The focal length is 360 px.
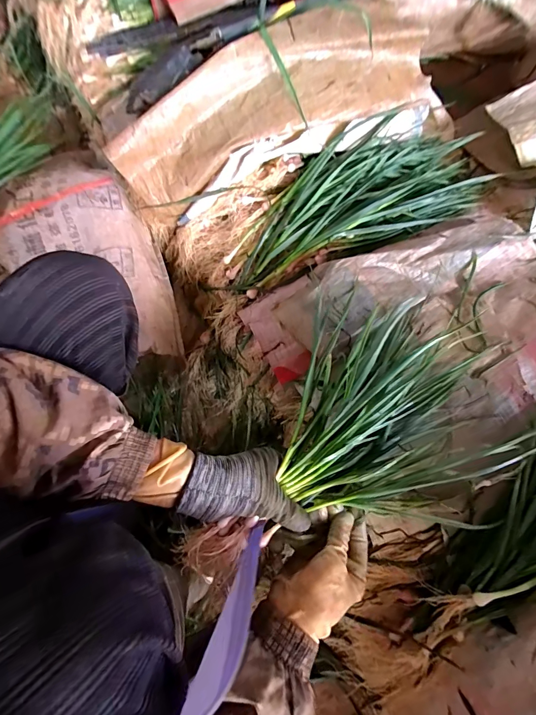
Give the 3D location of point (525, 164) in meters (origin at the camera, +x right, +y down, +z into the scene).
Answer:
(0.479, -0.359, 0.671)

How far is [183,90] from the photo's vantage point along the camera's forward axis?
54.6 centimetres

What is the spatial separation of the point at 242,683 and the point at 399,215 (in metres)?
0.702

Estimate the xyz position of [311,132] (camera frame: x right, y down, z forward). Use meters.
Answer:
(0.072, -0.371, 0.594)

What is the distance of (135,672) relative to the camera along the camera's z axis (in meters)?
0.157

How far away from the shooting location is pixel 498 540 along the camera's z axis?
0.436 m

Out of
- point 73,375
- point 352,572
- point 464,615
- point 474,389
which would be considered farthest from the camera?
point 474,389

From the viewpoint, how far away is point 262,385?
23.42 inches

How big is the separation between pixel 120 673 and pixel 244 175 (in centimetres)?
64.2

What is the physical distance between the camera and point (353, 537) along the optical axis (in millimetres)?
380

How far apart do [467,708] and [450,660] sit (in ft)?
0.150

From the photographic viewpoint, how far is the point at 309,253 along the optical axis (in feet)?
2.077

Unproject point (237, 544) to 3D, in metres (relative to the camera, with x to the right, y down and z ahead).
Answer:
(-0.030, 0.185, 0.356)

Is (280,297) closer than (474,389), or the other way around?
(474,389)

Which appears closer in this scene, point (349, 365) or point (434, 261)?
point (349, 365)

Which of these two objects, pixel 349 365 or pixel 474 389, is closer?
pixel 349 365

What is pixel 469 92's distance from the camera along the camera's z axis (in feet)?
2.962

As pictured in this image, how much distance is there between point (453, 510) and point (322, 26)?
0.723 metres

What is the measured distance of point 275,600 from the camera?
328 mm

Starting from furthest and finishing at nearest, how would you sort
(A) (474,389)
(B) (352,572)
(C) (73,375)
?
1. (A) (474,389)
2. (B) (352,572)
3. (C) (73,375)

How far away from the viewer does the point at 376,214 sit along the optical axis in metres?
0.660

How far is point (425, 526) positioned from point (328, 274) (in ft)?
1.248

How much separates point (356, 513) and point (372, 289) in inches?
13.08
